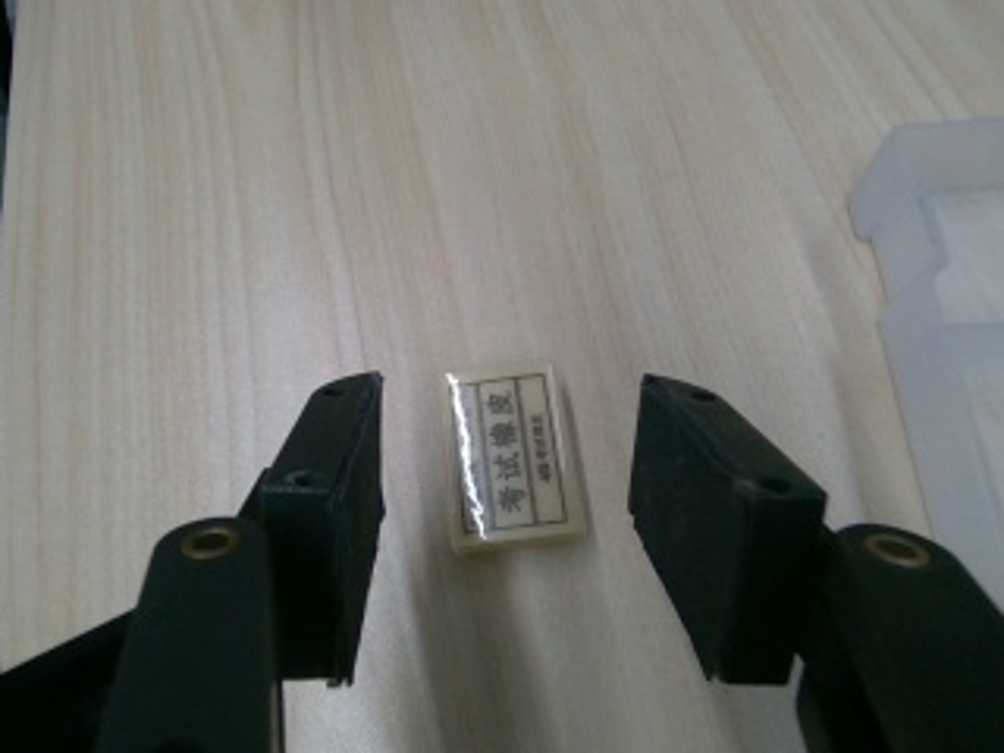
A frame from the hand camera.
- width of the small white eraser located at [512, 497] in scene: 0.8 inches
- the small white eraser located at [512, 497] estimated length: 1.2 inches
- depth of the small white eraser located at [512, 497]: 4.6 inches
